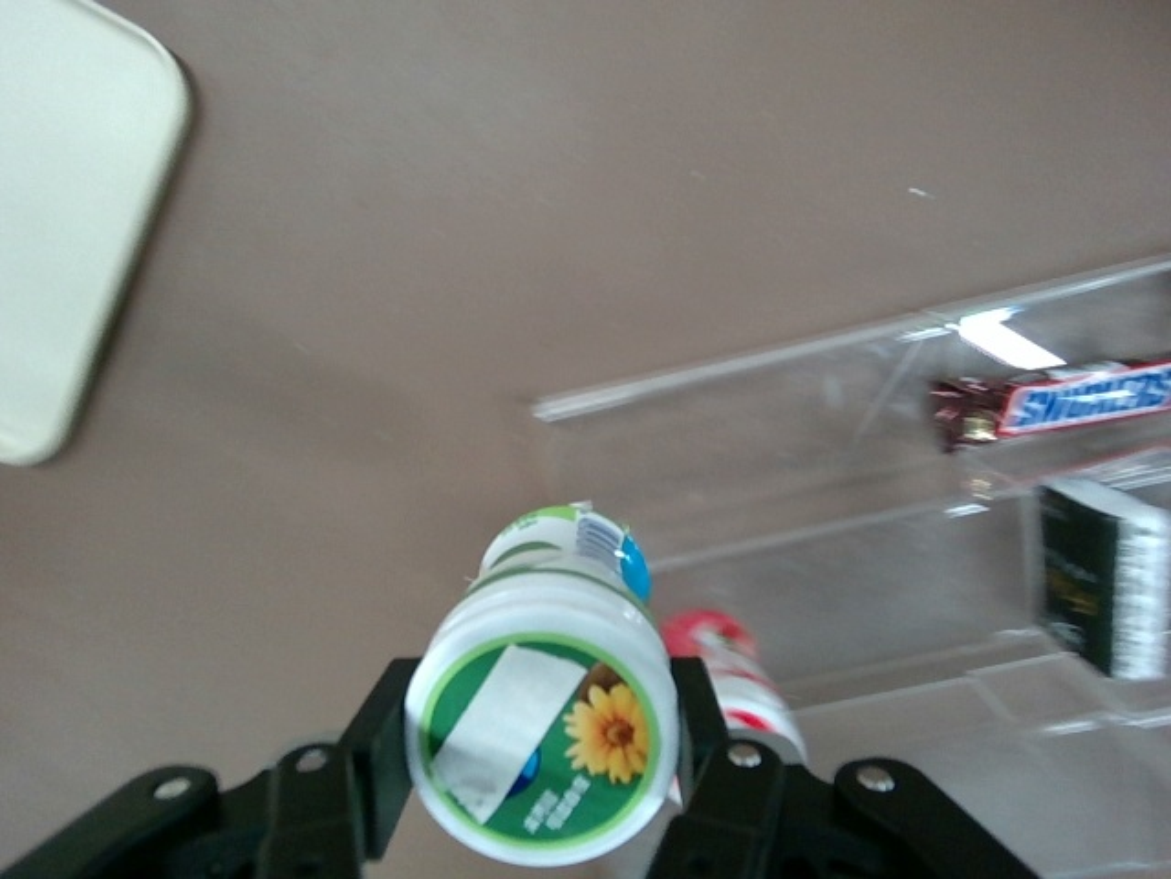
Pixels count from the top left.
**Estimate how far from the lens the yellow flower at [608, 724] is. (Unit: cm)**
13.5 centimetres.

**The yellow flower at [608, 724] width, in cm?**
1.5 centimetres.

